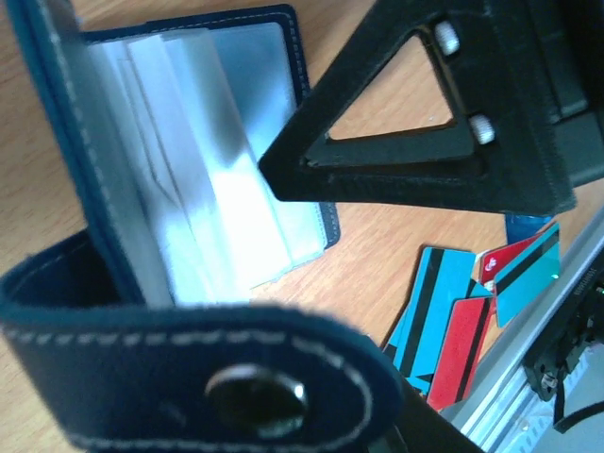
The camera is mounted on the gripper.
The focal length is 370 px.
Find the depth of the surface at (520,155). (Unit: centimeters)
7.8
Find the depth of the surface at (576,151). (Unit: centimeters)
8.0
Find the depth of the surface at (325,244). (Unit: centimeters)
16.9
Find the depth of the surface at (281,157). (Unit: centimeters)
11.0
